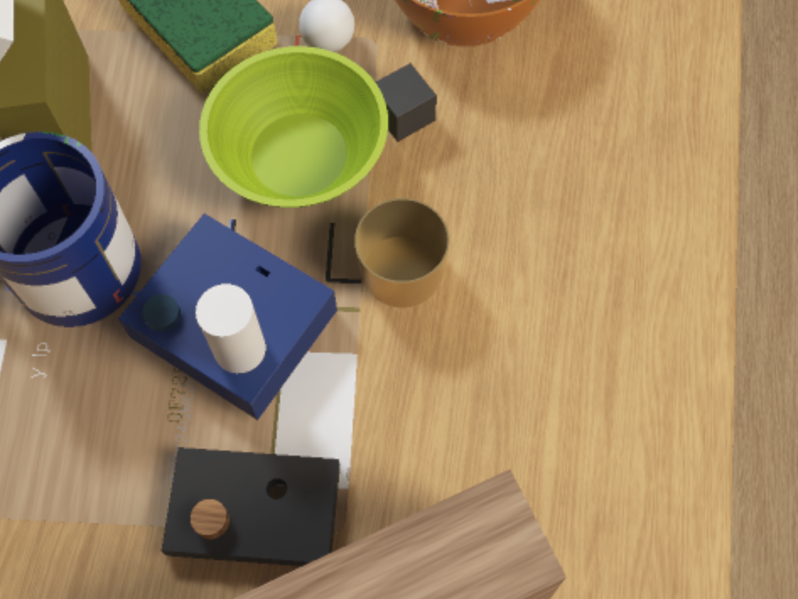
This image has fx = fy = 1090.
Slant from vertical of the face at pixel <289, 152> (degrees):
90
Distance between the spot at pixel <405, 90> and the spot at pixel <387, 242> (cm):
10.5
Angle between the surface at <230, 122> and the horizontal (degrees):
58
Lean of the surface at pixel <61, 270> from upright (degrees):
0
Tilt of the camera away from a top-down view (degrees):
23
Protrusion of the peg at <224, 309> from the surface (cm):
6.1
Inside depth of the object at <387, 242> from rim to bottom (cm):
4.4
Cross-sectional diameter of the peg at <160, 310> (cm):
2.2
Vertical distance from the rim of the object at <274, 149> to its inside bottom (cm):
3.9
